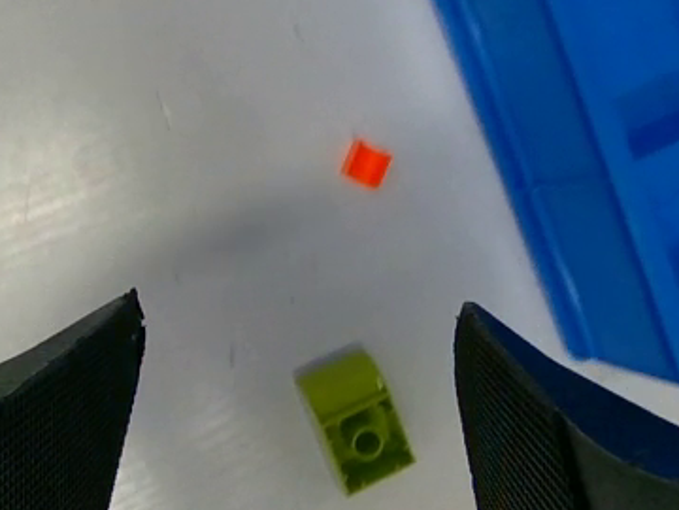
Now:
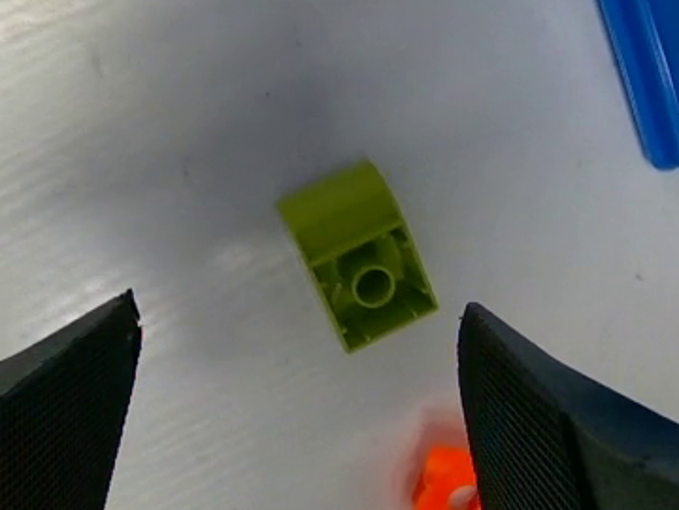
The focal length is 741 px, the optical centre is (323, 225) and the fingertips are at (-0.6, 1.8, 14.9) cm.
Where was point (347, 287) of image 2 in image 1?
[347, 444]
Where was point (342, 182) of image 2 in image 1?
[345, 363]
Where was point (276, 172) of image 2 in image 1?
[296, 357]
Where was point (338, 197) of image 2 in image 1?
[342, 373]
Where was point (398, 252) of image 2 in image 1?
[386, 418]
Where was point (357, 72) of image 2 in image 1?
[357, 287]
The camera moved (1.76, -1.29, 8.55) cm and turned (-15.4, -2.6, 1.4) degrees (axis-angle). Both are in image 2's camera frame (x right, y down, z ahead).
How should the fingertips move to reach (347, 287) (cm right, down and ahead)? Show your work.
Same point in image 1: (347, 444)
Lens distortion: small
Without the rotation = (347, 444) rotated by (15.4, 2.6, -1.4) degrees = (382, 238)
Shift in y = 238 - 287 = -49 px
Pixels from centre = 238 - 225 = 13 px
Depth = (focal length × move down - pixels from centre × move ahead) / shift = (741 × (-1.29) - 13 × 8.55) / (-49) = (-955.89 - 111.15) / (-49) = -1067.04 / (-49) = 21.8 cm
Right of the camera = (x - centre x) × depth / focal length = (347 - 323) × 21.8 / 741 = 0.7 cm
Down from the camera = (y - centre y) × depth / focal length = (287 - 225) × 21.8 / 741 = 1.8 cm
Offset = (right, down, depth) - fingertips = (0.7, 1.8, 21.8) - (-0.6, 1.8, 14.9) = (1.3, 0.0, 6.9) cm
Is that point where the fingertips would close? no
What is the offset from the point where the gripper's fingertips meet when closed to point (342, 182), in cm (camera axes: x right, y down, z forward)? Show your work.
Same point in image 1: (345, 363)
Lens distortion: small
Without the rotation = (345, 363) rotated by (15.4, 2.6, -1.4) degrees = (379, 161)
Shift in x = 379 - 342 = 37 px
Pixels from centre = 379 - 323 = 56 px
Depth = (focal length × move right - pixels from centre × move ahead) / shift = (741 × 1.76 - 56 × 8.55) / 37 = (1304.16 - 478.8) / 37 = 825.36 / 37 = 22.3 cm
Right of the camera = (x - centre x) × depth / focal length = (342 - 323) × 22.3 / 741 = 0.6 cm
Down from the camera = (y - centre y) × depth / focal length = (182 - 225) × 22.3 / 741 = -1.3 cm
Offset = (right, down, depth) - fingertips = (0.6, -1.3, 22.3) - (-0.6, 1.8, 14.9) = (1.2, -3.1, 7.4) cm
Is that point where the fingertips would close? no
